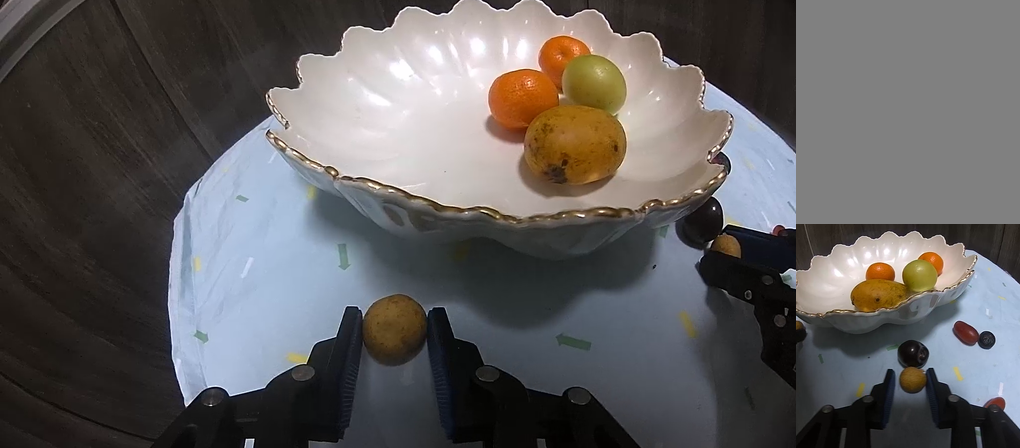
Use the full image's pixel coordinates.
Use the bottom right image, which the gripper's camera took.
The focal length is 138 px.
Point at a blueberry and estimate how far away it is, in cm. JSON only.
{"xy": [986, 339], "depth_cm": 13.7}
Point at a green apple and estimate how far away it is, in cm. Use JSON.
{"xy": [919, 275], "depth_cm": 16.2}
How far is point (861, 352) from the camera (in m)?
0.144
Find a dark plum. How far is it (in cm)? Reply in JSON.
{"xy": [912, 353], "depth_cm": 11.7}
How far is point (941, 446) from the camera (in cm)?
8.4
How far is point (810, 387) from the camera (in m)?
0.116
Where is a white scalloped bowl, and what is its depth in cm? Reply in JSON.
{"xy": [822, 281], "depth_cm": 20.3}
